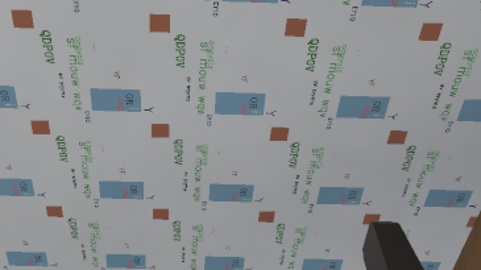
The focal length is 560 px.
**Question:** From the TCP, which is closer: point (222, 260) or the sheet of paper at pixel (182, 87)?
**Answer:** The sheet of paper.

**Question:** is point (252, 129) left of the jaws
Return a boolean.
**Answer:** False

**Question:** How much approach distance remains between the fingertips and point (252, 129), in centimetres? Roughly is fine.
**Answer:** About 10 centimeters.

